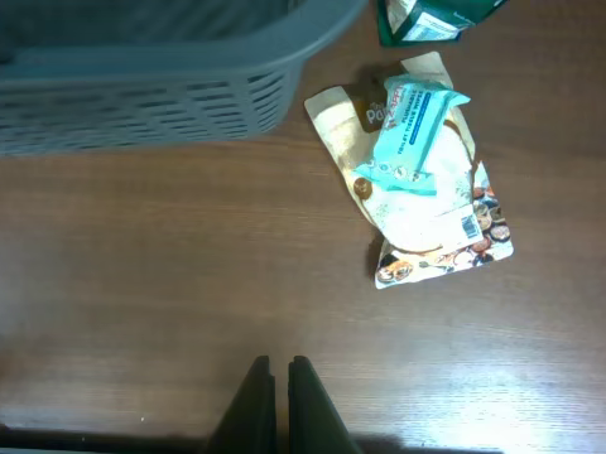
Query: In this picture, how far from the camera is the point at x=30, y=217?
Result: 0.432 metres or so.
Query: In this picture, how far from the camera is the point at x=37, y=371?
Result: 0.424 metres or so.
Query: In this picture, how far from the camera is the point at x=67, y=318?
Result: 0.428 metres or so.
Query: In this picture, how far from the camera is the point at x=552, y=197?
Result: 0.444 metres or so.
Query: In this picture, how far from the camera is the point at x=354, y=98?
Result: 0.431 metres or so.
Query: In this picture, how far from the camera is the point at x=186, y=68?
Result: 0.166 metres or so.
